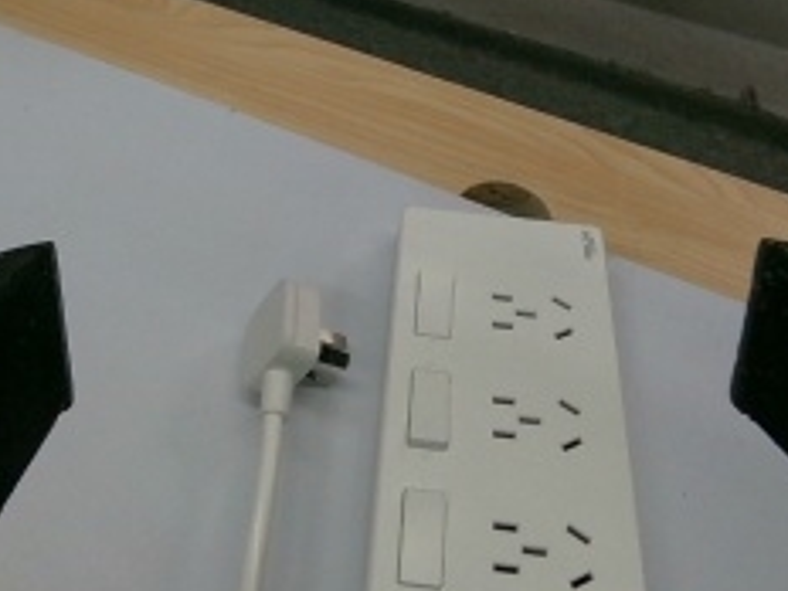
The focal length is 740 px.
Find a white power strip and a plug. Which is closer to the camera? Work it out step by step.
White power strip: pixel (504, 524), depth: about 23.6 cm
Plug: pixel (297, 351), depth: about 26.2 cm
Compare the depths: 23.6 < 26.2
Closer: white power strip
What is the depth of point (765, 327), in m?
0.089
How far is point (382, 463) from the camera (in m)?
0.247
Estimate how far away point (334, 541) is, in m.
0.255
